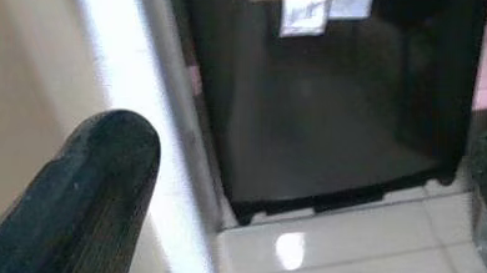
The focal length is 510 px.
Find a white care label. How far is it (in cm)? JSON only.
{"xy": [351, 3], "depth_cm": 81.1}
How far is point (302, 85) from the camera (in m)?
0.92
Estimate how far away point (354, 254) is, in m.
1.00
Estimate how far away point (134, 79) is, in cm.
71.7
